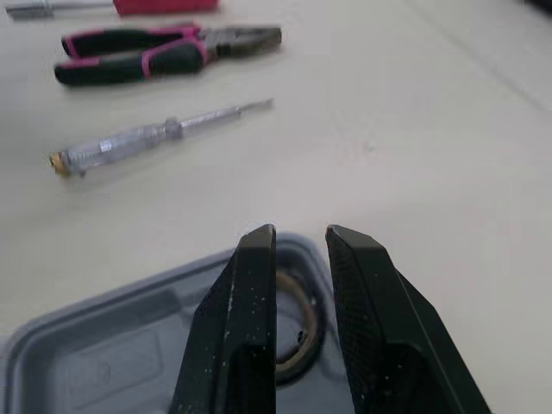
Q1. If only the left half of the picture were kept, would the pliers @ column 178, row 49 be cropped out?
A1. no

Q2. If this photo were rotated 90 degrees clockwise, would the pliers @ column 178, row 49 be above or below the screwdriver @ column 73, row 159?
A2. below

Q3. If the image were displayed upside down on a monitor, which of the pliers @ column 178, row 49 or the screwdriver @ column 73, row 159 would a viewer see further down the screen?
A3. the pliers

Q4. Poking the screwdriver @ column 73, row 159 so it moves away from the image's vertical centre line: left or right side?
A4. right

